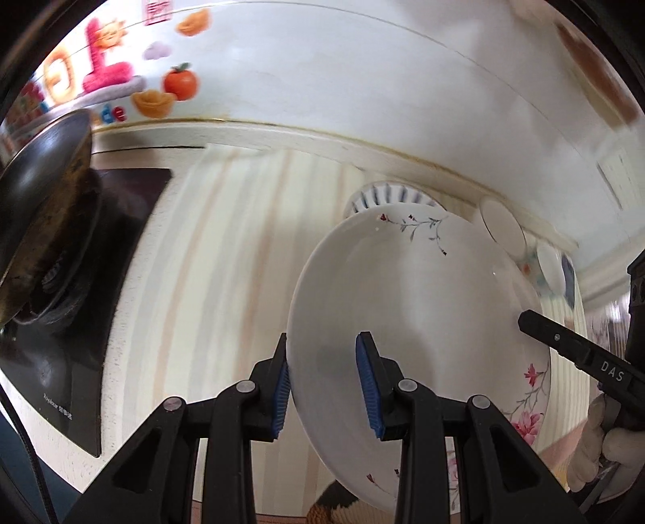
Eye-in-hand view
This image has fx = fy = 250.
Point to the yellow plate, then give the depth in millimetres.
I can't spot any yellow plate.
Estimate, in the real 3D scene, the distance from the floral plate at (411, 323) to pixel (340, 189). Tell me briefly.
Approximately 220 mm.
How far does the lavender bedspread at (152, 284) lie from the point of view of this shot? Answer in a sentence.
There isn't a lavender bedspread in this view.
